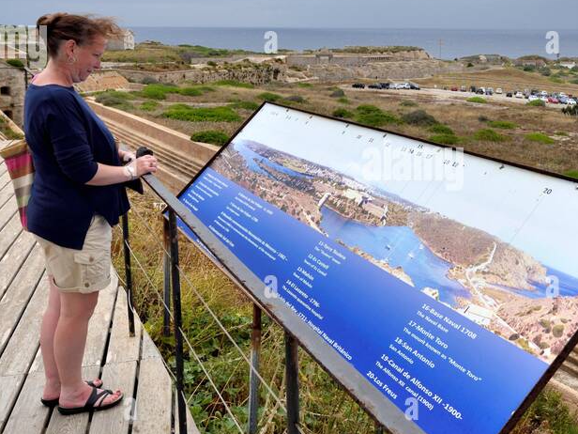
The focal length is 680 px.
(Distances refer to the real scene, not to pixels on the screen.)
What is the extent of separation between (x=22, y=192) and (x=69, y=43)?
72 centimetres

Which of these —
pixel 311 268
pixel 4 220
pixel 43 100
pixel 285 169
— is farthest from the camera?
pixel 4 220

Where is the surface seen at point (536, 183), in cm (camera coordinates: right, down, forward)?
(104, -14, 271)

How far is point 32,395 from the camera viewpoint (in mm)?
3591

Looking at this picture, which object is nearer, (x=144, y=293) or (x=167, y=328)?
(x=167, y=328)

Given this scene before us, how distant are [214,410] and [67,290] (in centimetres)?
126

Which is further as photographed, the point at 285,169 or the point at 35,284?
the point at 35,284

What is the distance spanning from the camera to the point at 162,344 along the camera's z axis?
440 centimetres

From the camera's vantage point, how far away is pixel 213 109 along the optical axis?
97.0ft

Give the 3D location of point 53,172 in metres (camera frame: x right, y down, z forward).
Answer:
(-0.87, -0.17, 2.78)

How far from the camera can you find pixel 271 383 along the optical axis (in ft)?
13.7

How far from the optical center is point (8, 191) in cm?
802

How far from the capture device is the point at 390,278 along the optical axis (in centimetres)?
290

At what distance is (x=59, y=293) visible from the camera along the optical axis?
3061 millimetres

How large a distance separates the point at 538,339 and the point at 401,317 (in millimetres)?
609

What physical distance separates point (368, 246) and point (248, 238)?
39.9 inches

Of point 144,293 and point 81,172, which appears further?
point 144,293

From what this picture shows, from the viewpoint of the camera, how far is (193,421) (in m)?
3.34

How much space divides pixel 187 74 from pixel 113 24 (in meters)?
49.4

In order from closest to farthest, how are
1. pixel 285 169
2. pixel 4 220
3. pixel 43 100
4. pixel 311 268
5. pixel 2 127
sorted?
1. pixel 43 100
2. pixel 311 268
3. pixel 285 169
4. pixel 4 220
5. pixel 2 127

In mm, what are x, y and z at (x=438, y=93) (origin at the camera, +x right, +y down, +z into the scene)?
(11542, -9540, 50900)

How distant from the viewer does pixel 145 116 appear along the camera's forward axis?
27456mm

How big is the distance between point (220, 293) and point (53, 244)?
10.0ft
